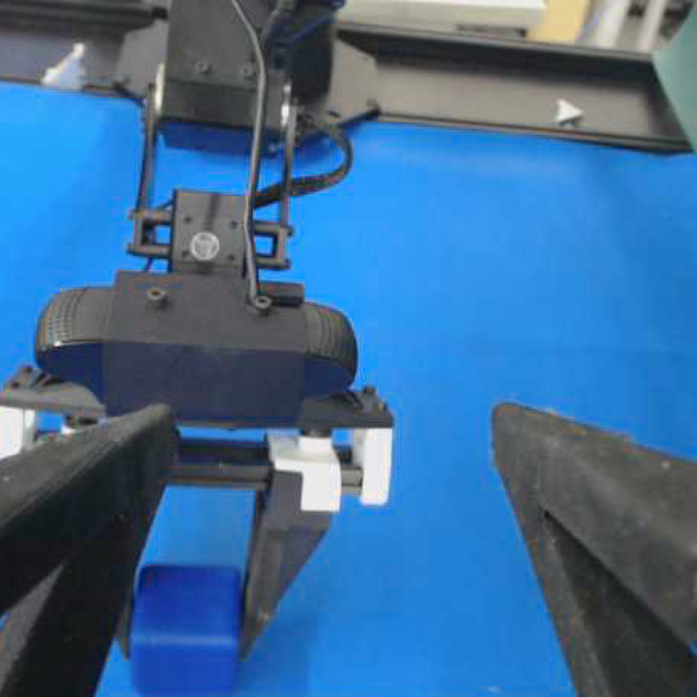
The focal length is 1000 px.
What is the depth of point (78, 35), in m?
0.85
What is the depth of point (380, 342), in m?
0.58
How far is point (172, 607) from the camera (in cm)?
37.0
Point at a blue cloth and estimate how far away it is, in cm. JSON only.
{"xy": [573, 279], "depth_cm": 65.5}
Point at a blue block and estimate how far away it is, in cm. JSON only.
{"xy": [189, 605], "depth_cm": 37.0}
